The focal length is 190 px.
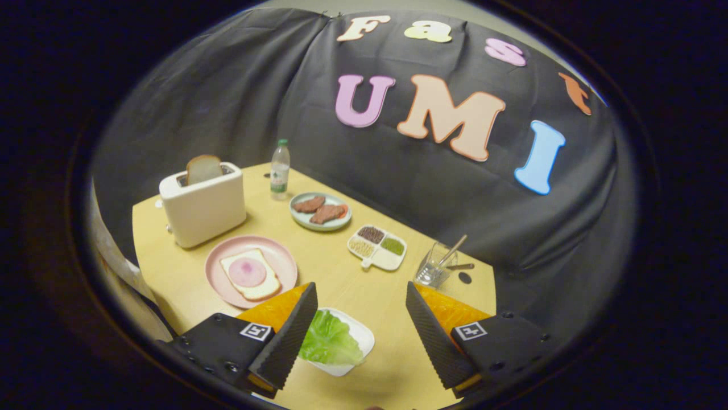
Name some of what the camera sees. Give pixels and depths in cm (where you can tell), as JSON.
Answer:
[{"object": "plate", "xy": [281, 256], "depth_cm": 40.0}, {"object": "bread", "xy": [250, 274], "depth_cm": 31.1}, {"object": "tabletop", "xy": [341, 279], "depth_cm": 41.6}, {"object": "greens", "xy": [330, 341]}]

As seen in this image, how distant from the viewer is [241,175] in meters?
0.373

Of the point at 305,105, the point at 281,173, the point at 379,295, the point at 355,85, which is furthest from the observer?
the point at 305,105

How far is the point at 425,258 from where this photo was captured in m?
0.491

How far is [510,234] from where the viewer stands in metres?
0.565

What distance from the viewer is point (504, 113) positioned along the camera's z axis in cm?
42.2

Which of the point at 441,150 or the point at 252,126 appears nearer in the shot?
the point at 441,150

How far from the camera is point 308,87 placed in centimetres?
71.0

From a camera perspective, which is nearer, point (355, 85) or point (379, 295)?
point (379, 295)

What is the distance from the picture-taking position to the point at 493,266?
63.7cm

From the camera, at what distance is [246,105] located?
652 mm

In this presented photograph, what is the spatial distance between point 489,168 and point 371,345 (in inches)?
26.80

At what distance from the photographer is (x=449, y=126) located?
1.779 ft

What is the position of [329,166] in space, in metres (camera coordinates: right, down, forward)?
(-0.185, -0.249, 0.851)

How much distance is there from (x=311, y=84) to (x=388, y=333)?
114.8 centimetres

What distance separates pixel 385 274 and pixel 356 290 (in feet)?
0.319

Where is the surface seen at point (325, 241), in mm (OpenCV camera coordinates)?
(-123, 95, 519)

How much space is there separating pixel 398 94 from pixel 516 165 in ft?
1.724
